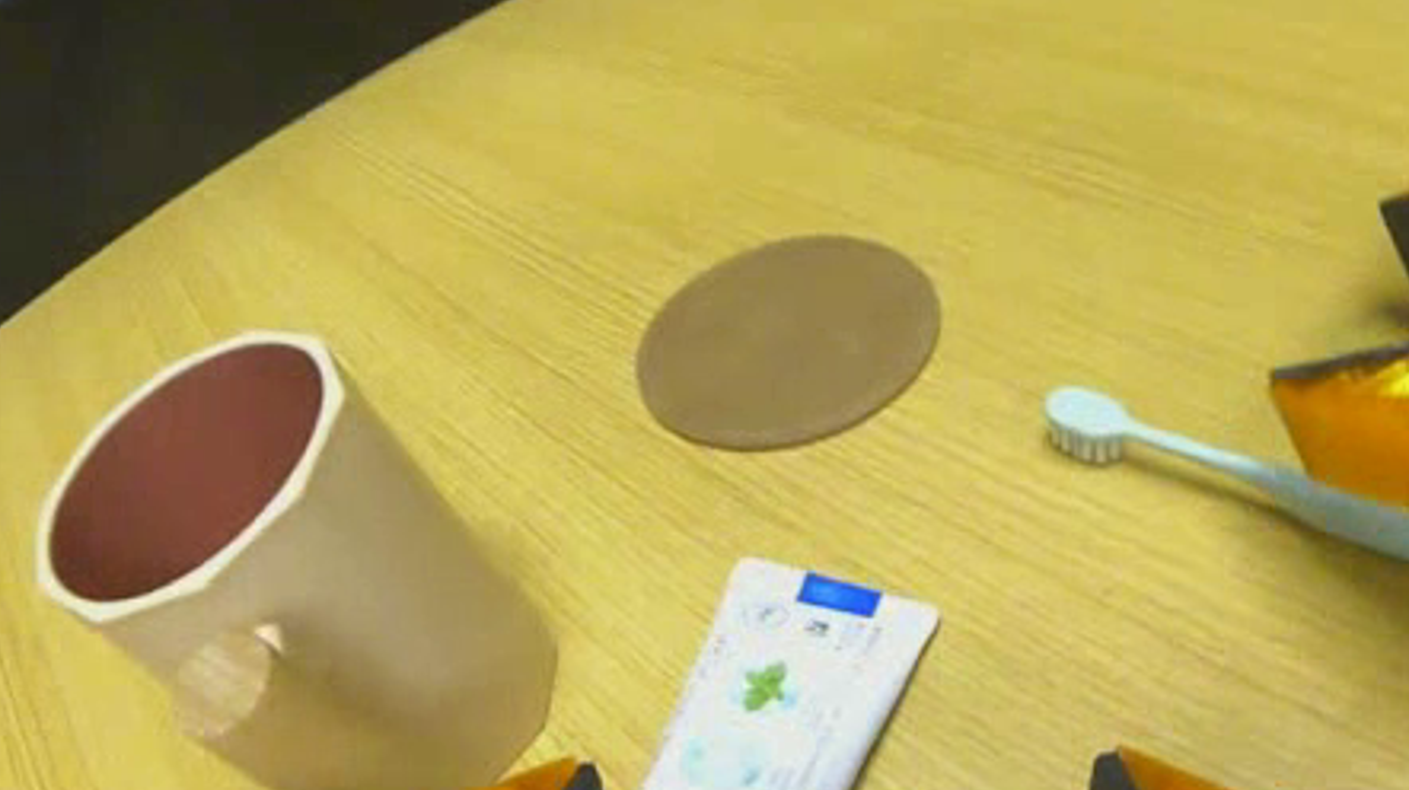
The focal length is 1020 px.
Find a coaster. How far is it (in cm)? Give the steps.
Location: (788, 342)
Endpoints: (640, 379), (934, 306)
Span in the image = √((934 - 640)² + (379 - 306)²) = 303 px
Real span ≈ 8.9 cm
Distance from the camera = focal length · real span / span in the image = 1020 · 8.9 / 303 = 30.0 cm
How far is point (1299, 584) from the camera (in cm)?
20.5
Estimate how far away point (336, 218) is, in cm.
41.7
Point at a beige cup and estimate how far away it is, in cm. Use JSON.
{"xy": [250, 533], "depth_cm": 13.8}
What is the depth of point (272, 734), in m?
0.133
